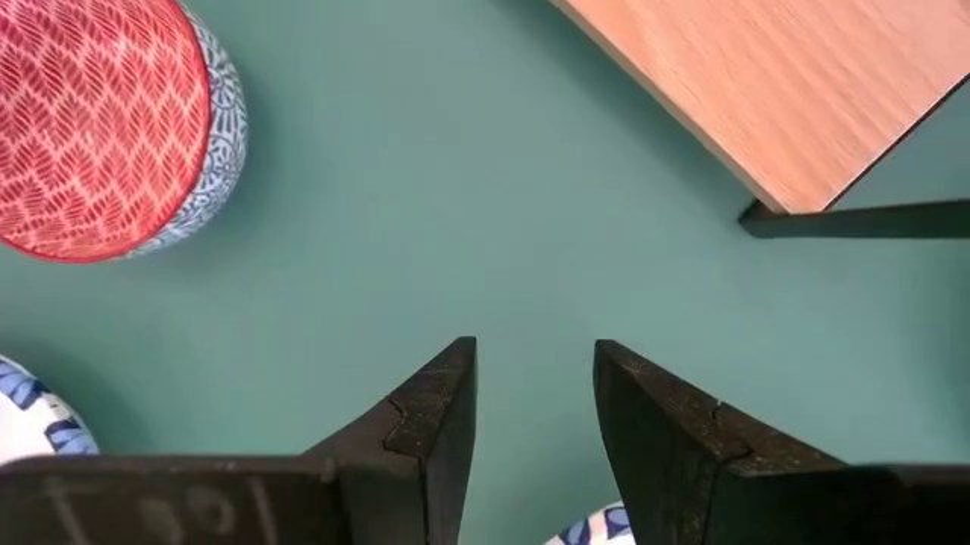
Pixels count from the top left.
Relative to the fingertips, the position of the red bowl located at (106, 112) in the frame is higher.
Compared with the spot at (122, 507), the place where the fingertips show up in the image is higher.
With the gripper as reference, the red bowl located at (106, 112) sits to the left.
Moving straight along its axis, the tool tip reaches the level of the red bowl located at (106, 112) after 0.153 metres.
